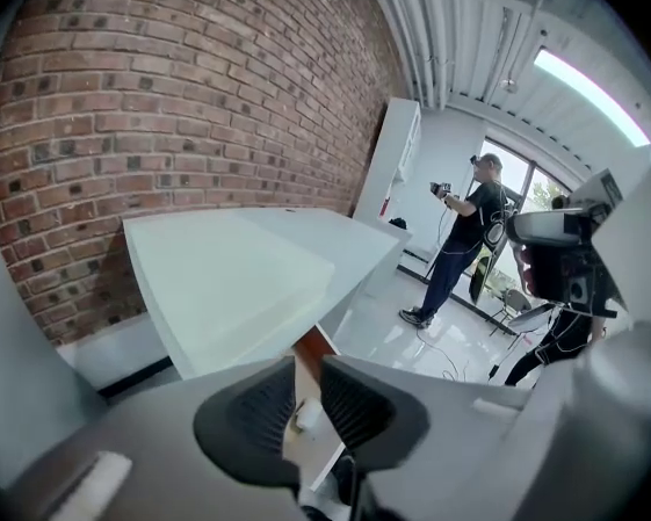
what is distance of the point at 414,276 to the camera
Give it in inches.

111 in

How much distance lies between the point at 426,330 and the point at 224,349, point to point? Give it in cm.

192 cm

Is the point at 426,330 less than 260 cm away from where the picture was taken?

yes

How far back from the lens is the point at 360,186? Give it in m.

1.75 m

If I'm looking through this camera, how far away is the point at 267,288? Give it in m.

0.20 m

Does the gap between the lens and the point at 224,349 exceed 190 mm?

no

